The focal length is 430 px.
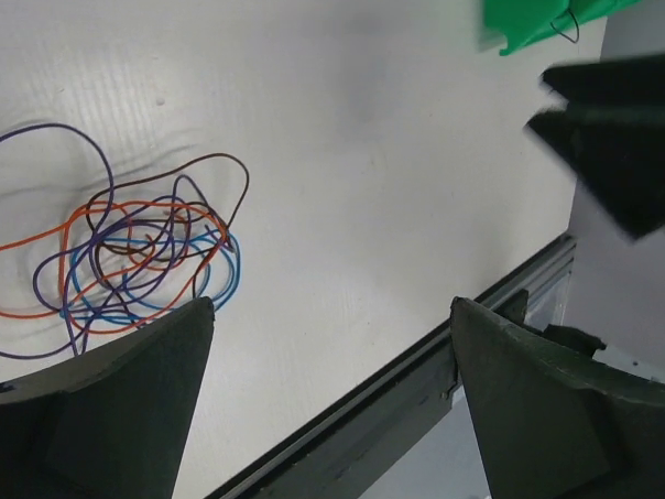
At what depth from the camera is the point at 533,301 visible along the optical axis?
739 mm

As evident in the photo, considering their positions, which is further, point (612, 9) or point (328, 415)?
point (612, 9)

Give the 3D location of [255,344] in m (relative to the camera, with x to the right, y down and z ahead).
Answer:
(-0.060, 0.075, 0.340)

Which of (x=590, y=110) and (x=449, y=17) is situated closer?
(x=590, y=110)

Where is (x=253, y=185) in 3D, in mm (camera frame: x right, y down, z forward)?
(-54, -44, 298)

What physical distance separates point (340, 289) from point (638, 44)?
2.040ft

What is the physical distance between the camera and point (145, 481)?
9.6 centimetres

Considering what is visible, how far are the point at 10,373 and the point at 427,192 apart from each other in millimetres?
364

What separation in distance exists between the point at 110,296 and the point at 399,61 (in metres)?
0.282

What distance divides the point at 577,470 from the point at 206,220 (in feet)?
0.816

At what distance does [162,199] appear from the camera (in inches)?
10.13

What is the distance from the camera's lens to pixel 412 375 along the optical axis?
1.705 feet

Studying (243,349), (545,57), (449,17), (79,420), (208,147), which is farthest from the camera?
(545,57)

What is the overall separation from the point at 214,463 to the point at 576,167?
0.333 meters

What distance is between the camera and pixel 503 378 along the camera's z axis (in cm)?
10.1

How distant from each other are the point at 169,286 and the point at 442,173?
295 mm

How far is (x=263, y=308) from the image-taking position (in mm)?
335

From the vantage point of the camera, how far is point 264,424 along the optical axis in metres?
0.373

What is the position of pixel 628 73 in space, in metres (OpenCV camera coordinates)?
(0.169, -0.101, 0.245)

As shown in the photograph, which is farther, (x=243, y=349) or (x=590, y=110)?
(x=243, y=349)

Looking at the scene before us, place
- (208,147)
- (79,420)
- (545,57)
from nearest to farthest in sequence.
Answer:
(79,420), (208,147), (545,57)

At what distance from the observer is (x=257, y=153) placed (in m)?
0.293

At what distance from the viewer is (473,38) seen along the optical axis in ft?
1.371
